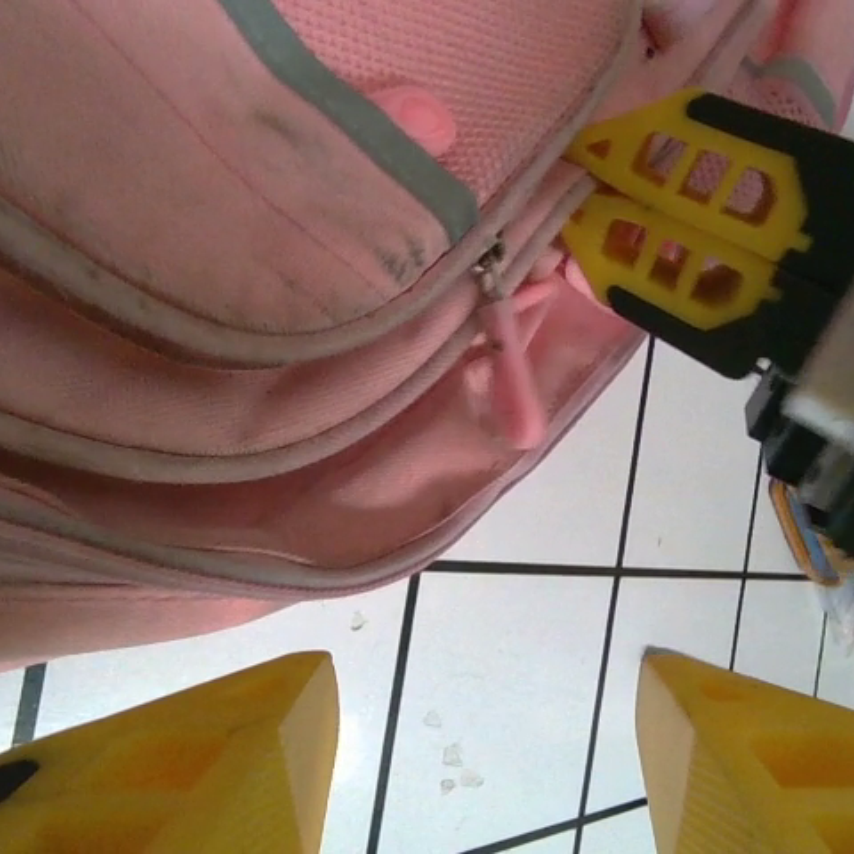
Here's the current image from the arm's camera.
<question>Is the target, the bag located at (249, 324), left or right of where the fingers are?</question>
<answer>left</answer>
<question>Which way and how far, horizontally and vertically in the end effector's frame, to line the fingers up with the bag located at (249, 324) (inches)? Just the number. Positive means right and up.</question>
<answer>-1.5, 1.5</answer>
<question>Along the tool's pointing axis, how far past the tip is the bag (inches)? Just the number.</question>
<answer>1.6</answer>
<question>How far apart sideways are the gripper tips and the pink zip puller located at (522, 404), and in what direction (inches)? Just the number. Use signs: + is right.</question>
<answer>0.3</answer>
